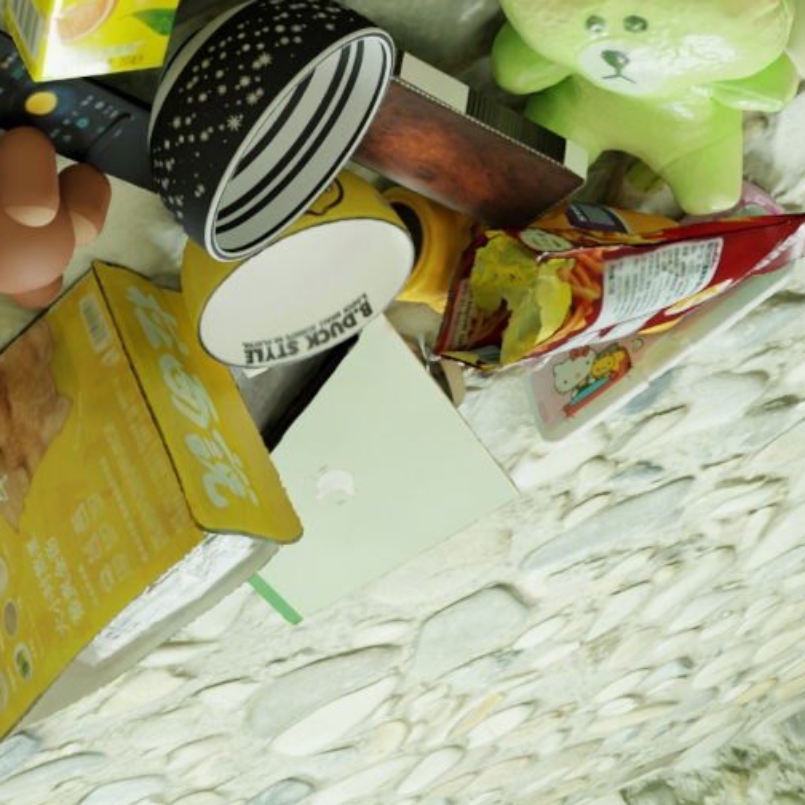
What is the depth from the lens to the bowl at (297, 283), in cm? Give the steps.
Opposite edges: (193, 324), (407, 229)
True size across the view ≈ 11.8 cm
Apparent size = √((407 − 193)² + (324 − 229)²) = 234 px
Focal length ≈ 1470 px
Distance = focal length × true size ÷ apparent size = 1470 × 11.8 ÷ 234 = 74.1 cm
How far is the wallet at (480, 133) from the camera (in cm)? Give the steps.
Opposite edges: (386, 91), (578, 189)
True size across the view ≈ 10.4 cm
Apparent size = √((578 − 386)² + (189 − 91)²) = 216 px
Distance = focal length × true size ÷ apparent size = 1470 × 10.4 ÷ 216 = 70.8 cm
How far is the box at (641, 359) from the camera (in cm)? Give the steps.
Opposite edges: (534, 421), (782, 207)
True size across the view ≈ 21.6 cm
Apparent size = √((782 − 534)² + (421 − 207)²) = 328 px
Distance = focal length × true size ÷ apparent size = 1470 × 21.6 ÷ 328 = 96.8 cm
